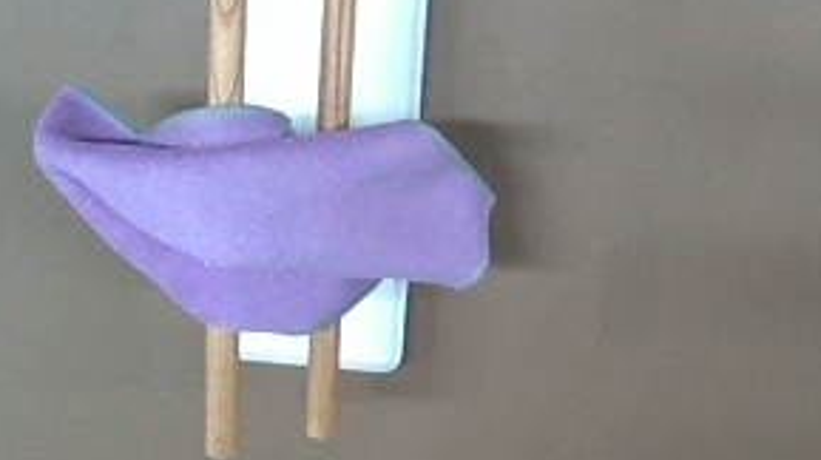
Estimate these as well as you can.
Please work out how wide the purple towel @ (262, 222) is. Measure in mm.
94 millimetres
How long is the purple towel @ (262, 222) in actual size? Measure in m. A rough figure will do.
0.19 metres
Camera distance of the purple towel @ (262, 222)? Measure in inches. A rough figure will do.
18 inches
